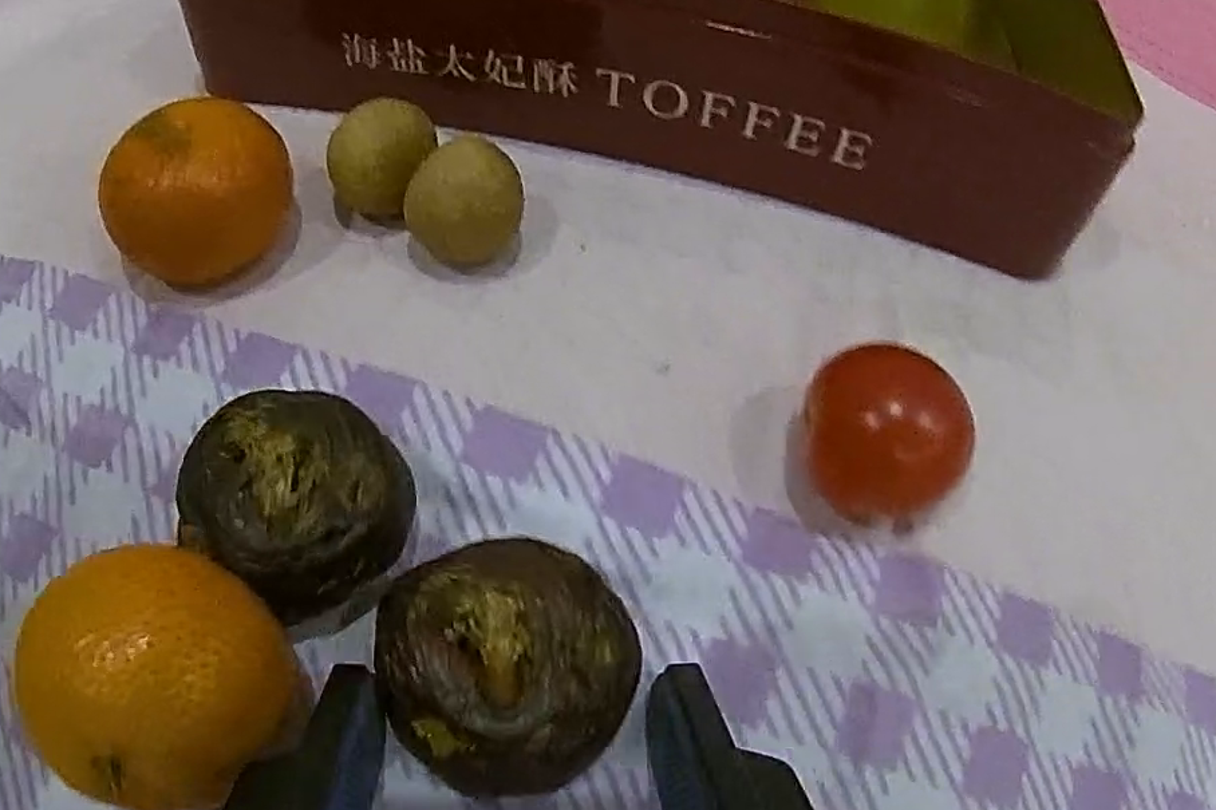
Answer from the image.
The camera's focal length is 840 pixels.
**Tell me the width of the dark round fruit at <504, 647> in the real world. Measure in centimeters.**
3.7 centimeters

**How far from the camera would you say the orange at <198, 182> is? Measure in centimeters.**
14.2 centimeters

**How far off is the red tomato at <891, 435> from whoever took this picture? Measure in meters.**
0.121 meters

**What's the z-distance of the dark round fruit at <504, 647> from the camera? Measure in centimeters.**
10.7 centimeters

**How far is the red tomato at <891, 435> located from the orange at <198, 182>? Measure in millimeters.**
129 millimeters

